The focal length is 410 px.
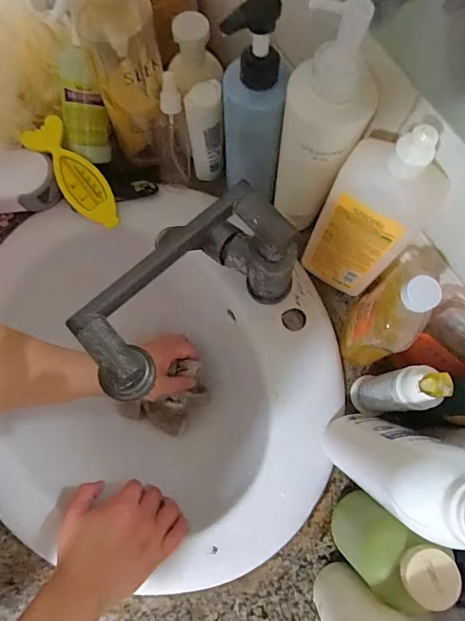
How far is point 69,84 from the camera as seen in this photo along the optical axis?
495 mm

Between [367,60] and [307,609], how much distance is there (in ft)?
1.683

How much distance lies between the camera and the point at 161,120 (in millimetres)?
461

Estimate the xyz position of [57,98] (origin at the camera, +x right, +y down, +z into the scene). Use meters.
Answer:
(-0.216, -0.263, 0.502)

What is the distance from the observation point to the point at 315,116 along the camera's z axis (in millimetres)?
345

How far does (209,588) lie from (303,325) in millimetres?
302

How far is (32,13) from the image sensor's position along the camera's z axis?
0.488 m

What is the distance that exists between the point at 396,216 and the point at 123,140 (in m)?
0.346

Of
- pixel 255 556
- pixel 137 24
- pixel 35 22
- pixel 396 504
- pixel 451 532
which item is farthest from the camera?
pixel 35 22

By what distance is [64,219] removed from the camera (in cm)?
51.6

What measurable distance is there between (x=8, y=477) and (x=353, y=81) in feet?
1.706

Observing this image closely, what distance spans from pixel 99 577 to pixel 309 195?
0.424 m

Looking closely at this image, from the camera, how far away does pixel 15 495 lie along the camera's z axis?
44.8 cm

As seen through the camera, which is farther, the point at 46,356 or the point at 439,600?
the point at 46,356

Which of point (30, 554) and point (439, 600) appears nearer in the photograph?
point (439, 600)

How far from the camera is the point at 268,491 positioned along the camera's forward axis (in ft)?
1.459

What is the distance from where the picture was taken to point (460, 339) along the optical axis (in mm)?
389

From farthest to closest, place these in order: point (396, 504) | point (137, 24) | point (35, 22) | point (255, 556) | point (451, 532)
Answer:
point (35, 22) > point (255, 556) > point (137, 24) > point (396, 504) > point (451, 532)

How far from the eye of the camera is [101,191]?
508 millimetres

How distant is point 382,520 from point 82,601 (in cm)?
26.6

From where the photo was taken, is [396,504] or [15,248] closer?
[396,504]

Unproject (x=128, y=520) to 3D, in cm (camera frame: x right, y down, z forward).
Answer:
(-10.5, 21.1, 40.9)

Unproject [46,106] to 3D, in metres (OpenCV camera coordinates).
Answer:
(-0.233, -0.254, 0.506)
